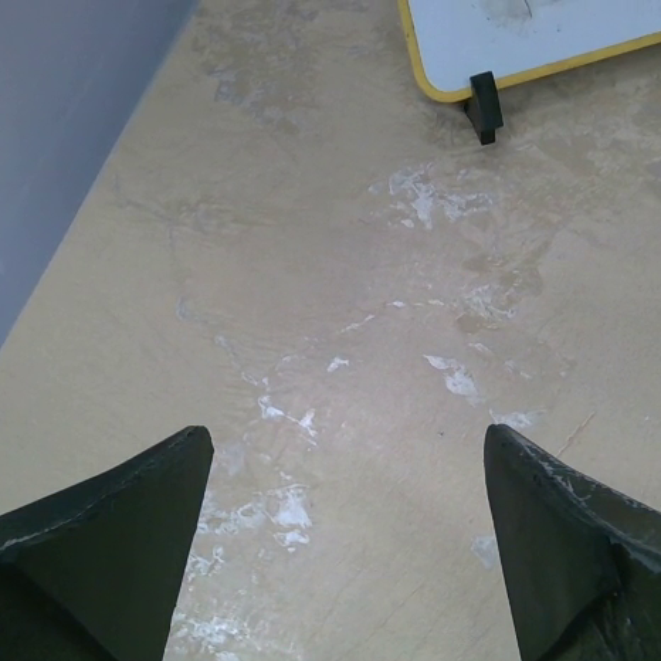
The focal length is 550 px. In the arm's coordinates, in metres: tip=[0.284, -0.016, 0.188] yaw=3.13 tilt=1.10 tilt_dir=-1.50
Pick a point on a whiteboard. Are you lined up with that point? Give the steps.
Whiteboard: pixel (553, 27)
Going straight down, the gripper lands at: (404, 468)
Gap right in the picture ≈ 0.094 m
Gap up in the picture ≈ 0.246 m
Picture right, in the arm's axes = (cos(yaw), sin(yaw)) = (cos(3.13), sin(3.13)) = (-1.000, 0.012)
Picture up, in the arm's axes = (-sin(yaw), cos(yaw)) = (-0.012, -1.000)
Move = gap right · picture right + gap up · picture up = 0.094 · (-1.000, 0.012) + 0.246 · (-0.012, -1.000) = (-0.097, -0.245) m
Goal = tip + move = (0.284, -0.016) + (-0.097, -0.245) = (0.187, -0.261) m
Distance to move = √((-0.097)² + (-0.245)²) = 0.264 m
Lined up (within 0.02 m)? 0.264 ≥ 0.02, so no
